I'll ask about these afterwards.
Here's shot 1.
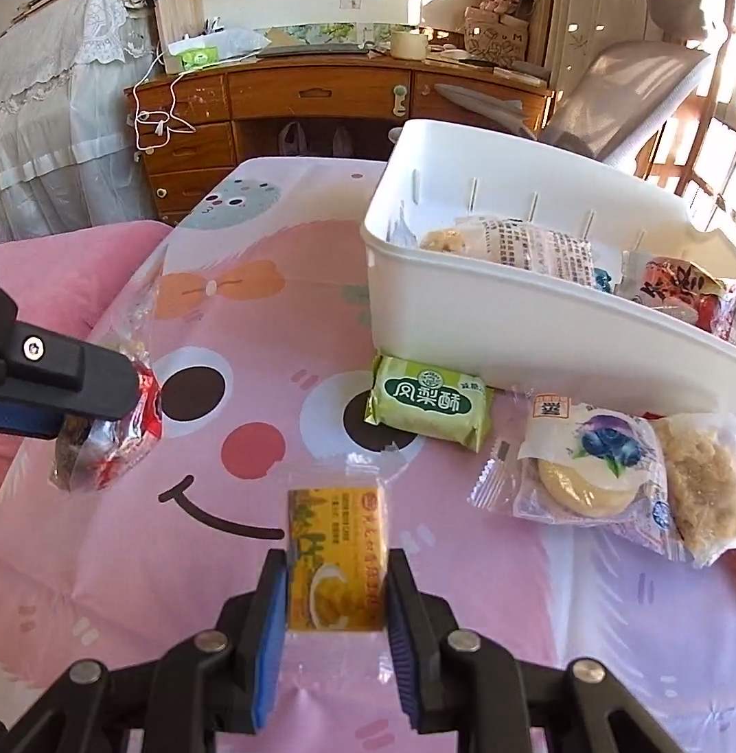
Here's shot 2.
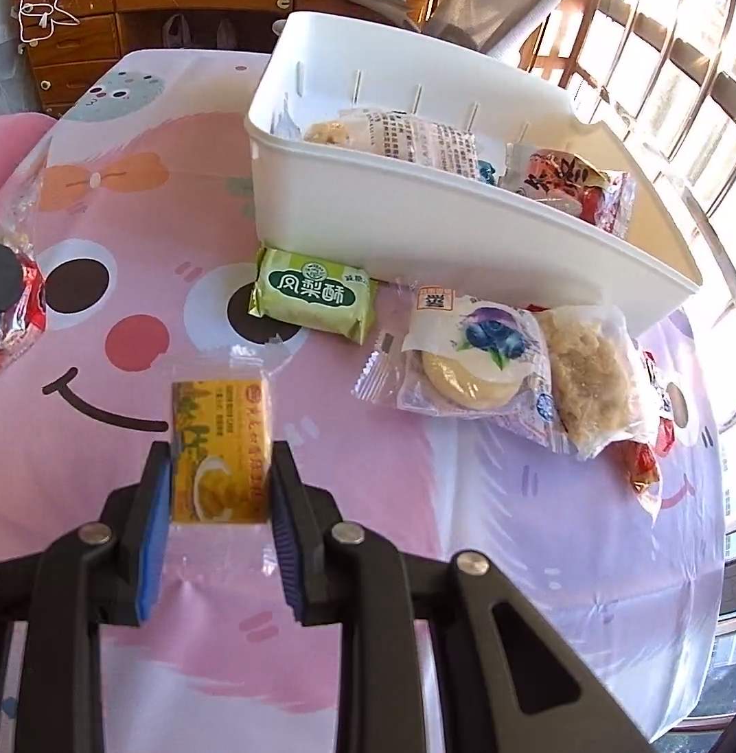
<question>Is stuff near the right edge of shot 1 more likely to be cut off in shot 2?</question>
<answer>no</answer>
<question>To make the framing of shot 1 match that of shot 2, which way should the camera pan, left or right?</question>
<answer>right</answer>
